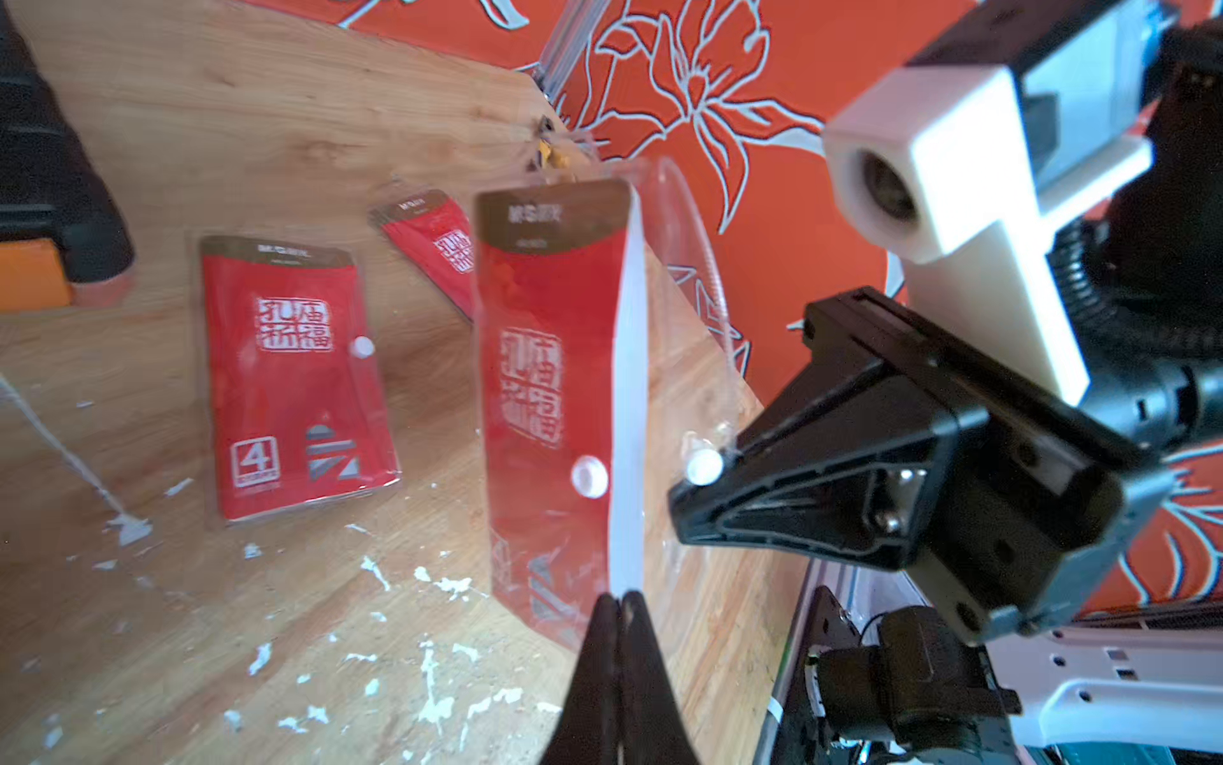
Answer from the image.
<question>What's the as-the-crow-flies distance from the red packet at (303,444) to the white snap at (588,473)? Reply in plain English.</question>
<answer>I'd say 19.1 centimetres.</answer>
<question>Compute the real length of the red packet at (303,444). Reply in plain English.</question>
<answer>Probably 16.2 centimetres.</answer>
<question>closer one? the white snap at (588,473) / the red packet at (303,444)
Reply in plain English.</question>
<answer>The white snap, it seems.</answer>
